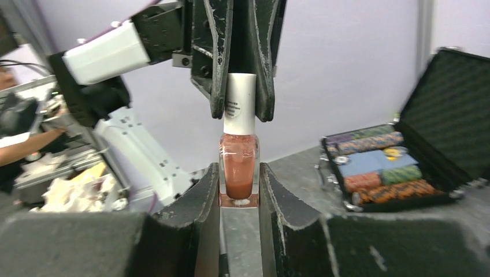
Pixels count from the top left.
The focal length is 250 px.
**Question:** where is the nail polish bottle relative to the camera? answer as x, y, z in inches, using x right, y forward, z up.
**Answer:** -0.1, 4.8, 0.0

